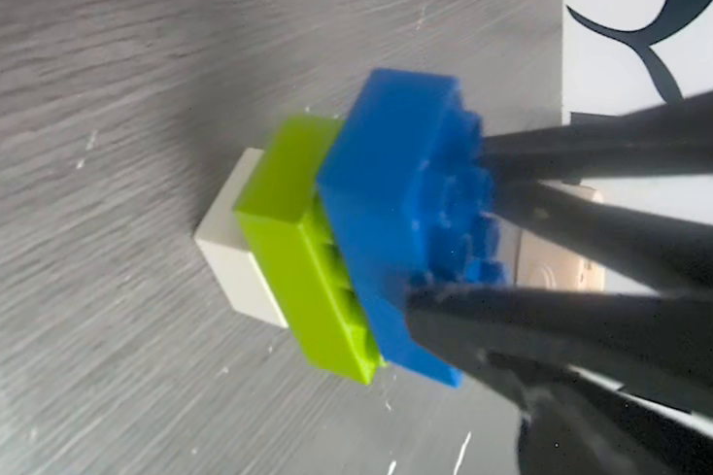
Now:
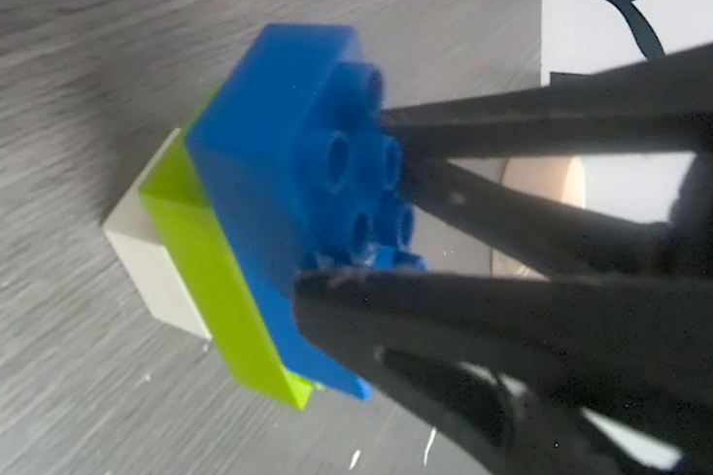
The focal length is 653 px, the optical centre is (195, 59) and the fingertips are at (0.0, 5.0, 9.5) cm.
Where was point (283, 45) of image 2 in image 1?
[396, 89]
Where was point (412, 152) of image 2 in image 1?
[500, 177]
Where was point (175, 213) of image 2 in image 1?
[264, 226]
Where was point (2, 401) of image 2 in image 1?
[120, 377]
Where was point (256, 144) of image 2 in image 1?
[382, 177]
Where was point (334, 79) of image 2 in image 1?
[447, 121]
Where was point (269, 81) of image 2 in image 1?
[388, 121]
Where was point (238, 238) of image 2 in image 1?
[353, 256]
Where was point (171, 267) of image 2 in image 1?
[256, 270]
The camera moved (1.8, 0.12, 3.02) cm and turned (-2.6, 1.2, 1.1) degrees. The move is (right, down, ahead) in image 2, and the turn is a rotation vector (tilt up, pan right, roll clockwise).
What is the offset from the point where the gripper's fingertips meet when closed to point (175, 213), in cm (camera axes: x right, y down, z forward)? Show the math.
Same point in image 1: (264, 226)
Lens distortion: small
Corrected for the turn = (264, 226) rotated by (2.6, -1.2, -1.1) degrees = (252, 193)
Shift in x = 252 - 175 = 77 px
Pixels from centre = 252 - 195 = 57 px
Depth = (focal length * move right - pixels from centre * move ahead) / shift = (653 * 1.8 - 57 * 3.02) / 77 = (1175.4 - 172.14) / 77 = 1003.26 / 77 = 13.0 cm
Right of the camera ~ -0.4 cm
Down from the camera ~ 2.9 cm
Offset = (right, down, depth) - fingertips = (-0.4, 2.9, 13.0) - (0.0, 5.0, 9.5) = (-0.4, -2.1, 3.5) cm
Would the fingertips close on that exact spot? no
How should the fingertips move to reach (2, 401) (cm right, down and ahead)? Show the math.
Same point in image 1: (120, 377)
Lens distortion: small
Corrected for the turn = (120, 377) rotated by (2.6, -1.2, -1.1) degrees = (114, 343)
Shift in x = 114 - 2 = 112 px
Pixels from centre = 114 - 195 = -81 px
Depth = (focal length * move right - pixels from centre * move ahead) / shift = (653 * 1.8 - (-81) * 3.02) / 112 = (1175.4 - (-244.62)) / 112 = 1420.02 / 112 = 12.7 cm
Right of the camera ~ -3.8 cm
Down from the camera ~ 6.3 cm
Offset = (right, down, depth) - fingertips = (-3.8, 6.3, 12.7) - (0.0, 5.0, 9.5) = (-3.8, 1.3, 3.2) cm
Would the fingertips close on that exact spot? no
